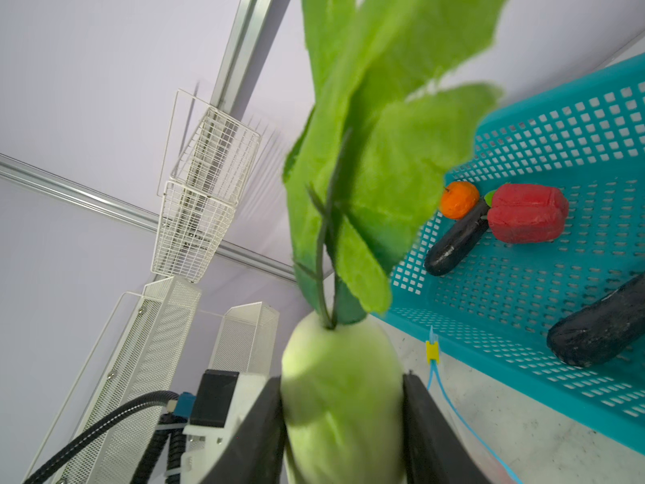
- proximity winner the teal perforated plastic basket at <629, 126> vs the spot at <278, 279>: the teal perforated plastic basket at <629, 126>
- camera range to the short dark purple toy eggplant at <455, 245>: 377 mm
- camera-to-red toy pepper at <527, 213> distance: 280 mm
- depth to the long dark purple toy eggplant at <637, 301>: 201 mm
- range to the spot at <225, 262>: 757 mm
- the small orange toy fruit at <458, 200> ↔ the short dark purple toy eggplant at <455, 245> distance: 65 mm
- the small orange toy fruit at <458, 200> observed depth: 391 mm
